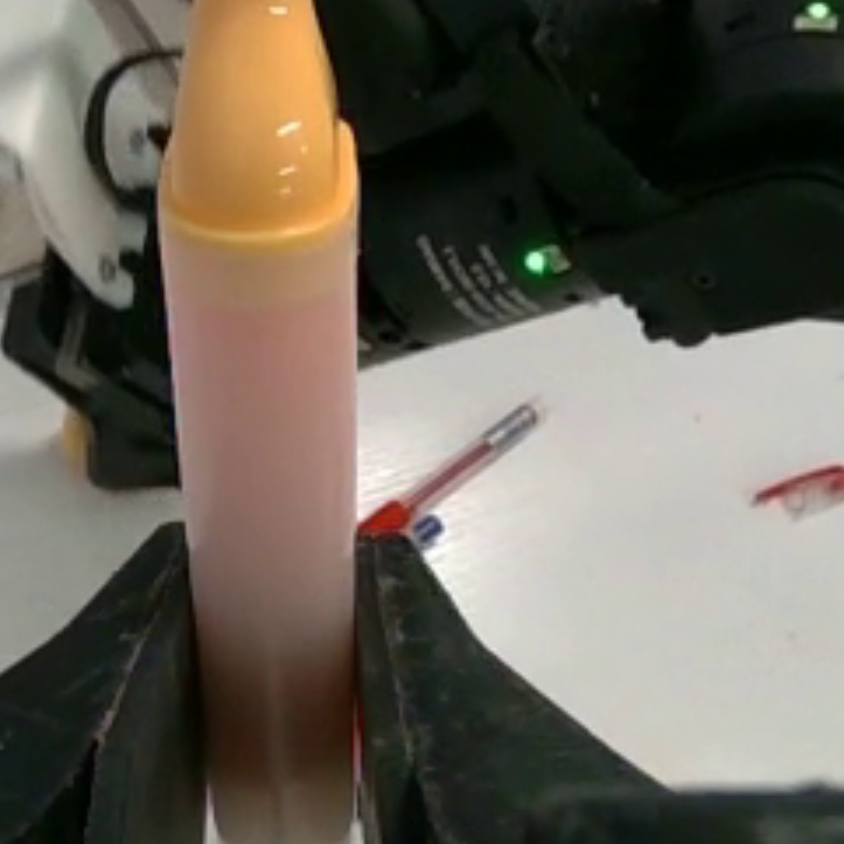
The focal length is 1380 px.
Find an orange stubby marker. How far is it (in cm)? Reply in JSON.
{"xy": [260, 425], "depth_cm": 10.5}
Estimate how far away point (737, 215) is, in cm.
25.6
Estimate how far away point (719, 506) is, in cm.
51.8
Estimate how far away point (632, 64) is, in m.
0.277
